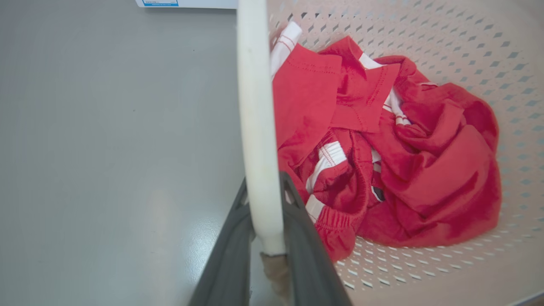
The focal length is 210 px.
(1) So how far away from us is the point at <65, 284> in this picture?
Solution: Roughly 16.5 centimeters
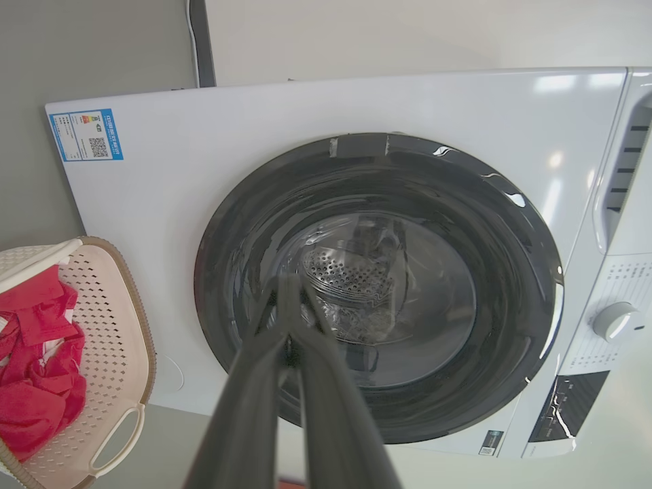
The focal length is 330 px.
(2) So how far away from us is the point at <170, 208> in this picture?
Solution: Roughly 48.6 centimeters
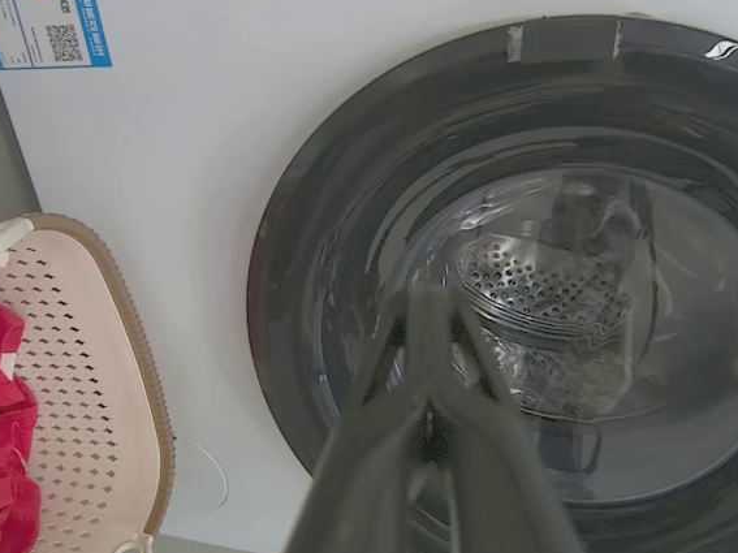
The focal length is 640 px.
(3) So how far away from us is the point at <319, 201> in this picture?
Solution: Roughly 48.4 centimeters
